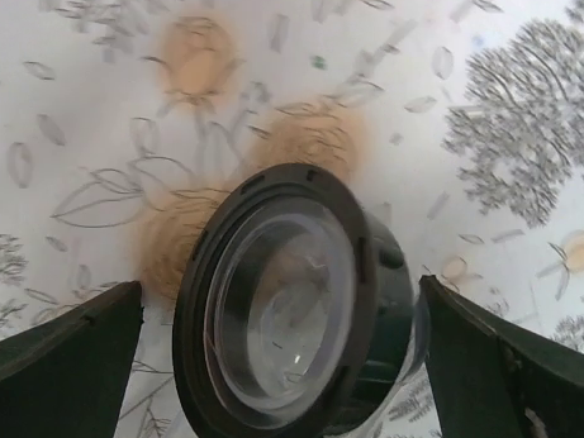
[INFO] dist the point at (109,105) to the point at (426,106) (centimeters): 8.5
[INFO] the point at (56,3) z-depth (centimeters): 11.8
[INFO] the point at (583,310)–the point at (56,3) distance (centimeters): 18.8
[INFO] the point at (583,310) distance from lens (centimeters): 17.4
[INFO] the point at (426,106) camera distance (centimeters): 13.9
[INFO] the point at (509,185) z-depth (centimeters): 15.2
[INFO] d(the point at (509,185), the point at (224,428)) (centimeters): 10.8
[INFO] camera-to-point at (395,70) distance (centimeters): 13.4
